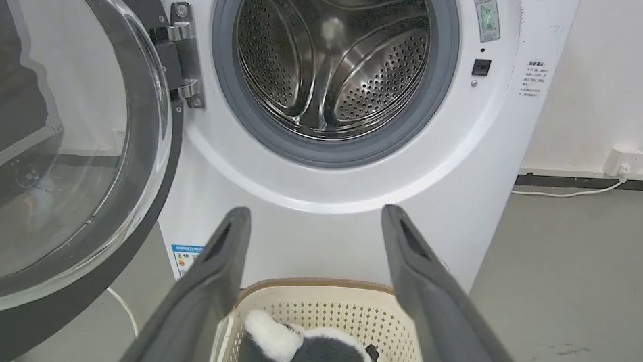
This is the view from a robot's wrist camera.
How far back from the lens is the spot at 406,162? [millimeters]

534

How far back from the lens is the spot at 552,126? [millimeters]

1028

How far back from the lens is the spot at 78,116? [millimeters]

346

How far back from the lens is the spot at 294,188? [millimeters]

567

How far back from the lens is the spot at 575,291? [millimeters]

731

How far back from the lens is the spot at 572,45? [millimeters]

905

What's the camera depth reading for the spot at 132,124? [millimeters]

371

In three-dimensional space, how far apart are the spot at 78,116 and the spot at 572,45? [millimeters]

1146

